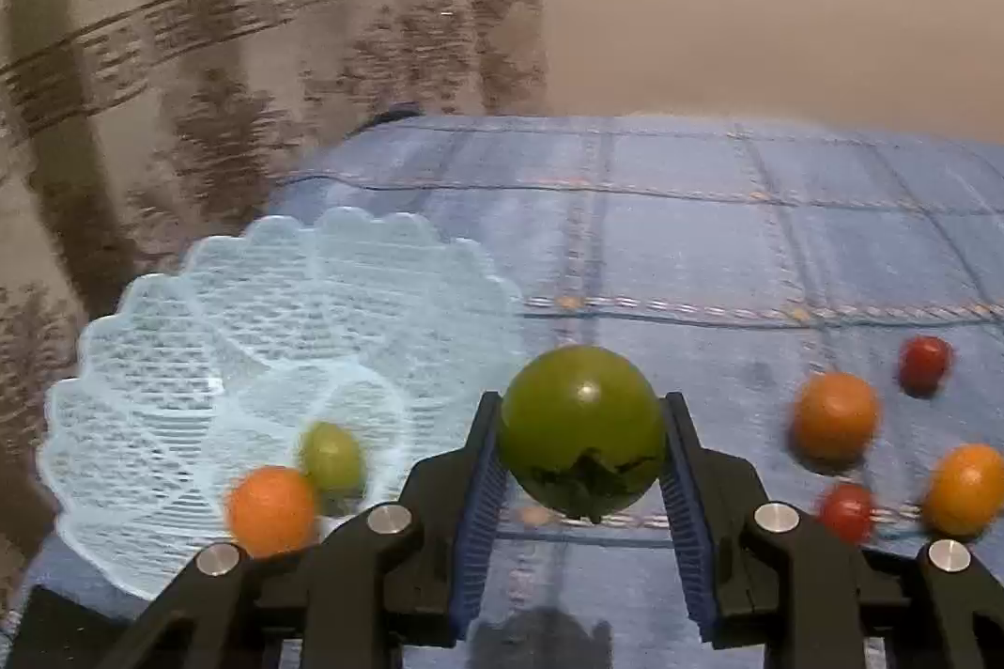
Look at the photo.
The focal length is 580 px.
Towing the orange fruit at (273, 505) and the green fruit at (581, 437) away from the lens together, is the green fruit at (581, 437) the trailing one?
yes
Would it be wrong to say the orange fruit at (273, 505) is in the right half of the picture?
yes
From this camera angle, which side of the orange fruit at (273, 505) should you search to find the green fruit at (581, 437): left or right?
right
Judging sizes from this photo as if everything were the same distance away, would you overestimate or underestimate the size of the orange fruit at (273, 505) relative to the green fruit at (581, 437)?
underestimate
